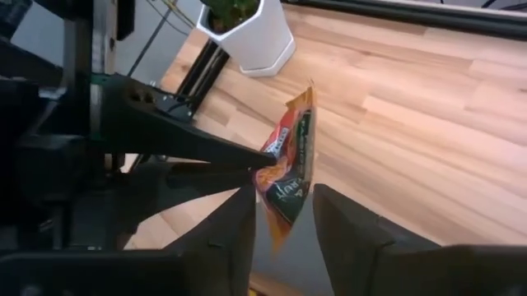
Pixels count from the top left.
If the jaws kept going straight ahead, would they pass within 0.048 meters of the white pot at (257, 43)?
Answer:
no
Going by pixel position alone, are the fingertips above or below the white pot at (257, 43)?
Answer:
The fingertips appear below the white pot at (257, 43) in the camera image.
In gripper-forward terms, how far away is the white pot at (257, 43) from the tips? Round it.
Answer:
15 inches along the approach axis.
